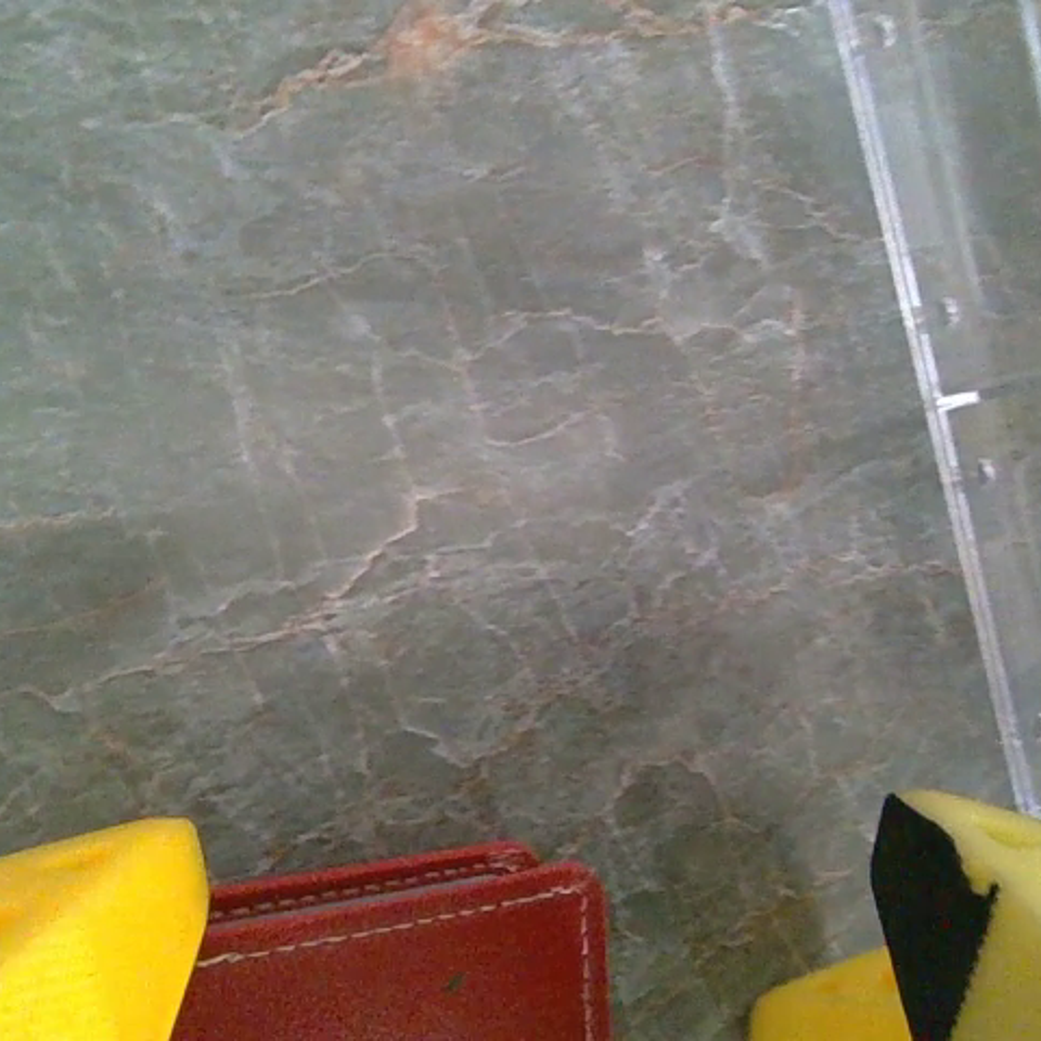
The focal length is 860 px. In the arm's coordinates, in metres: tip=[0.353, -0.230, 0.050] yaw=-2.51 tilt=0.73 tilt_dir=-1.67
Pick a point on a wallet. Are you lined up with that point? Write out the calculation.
Wallet: pixel (456, 944)
Where the gripper would land if lowered straight down: (405, 772)
Gap right in the picture ≈ 0.000 m
Gap up in the picture ≈ -0.019 m
Picture right, in the arm's axes = (cos(yaw), sin(yaw)) = (cos(-2.51), sin(-2.51)) = (-0.807, -0.590)
Picture up, in the arm's axes = (-sin(yaw), cos(yaw)) = (0.590, -0.807)
Move = gap right · picture right + gap up · picture up = 0.000 · (-0.807, -0.590) + (-0.019) · (0.590, -0.807) = (-0.011, 0.015) m
Target = tip + move = (0.353, -0.230) + (-0.011, 0.015) = (0.342, -0.215) m
Length of the move = √((-0.011)² + 0.015²) = 0.019 m
Lined up (within 0.02 m)? 0.019 < 0.02, so yes
